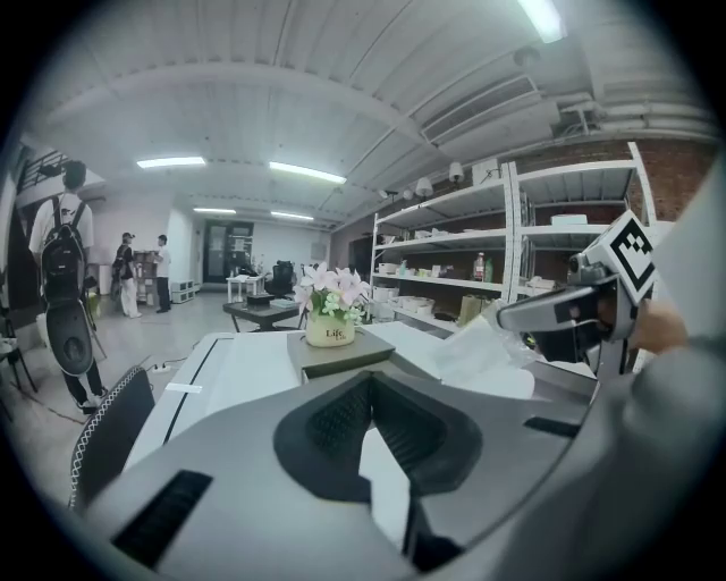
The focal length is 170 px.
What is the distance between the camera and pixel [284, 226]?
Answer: 5126 mm
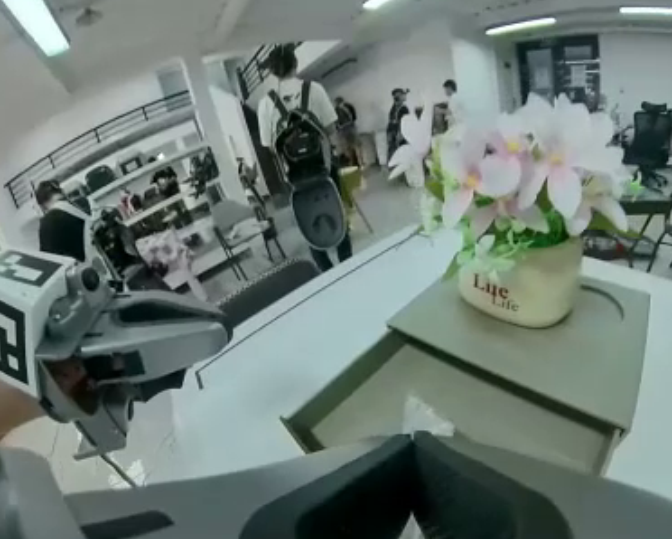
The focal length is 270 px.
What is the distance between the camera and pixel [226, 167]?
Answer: 3424 mm
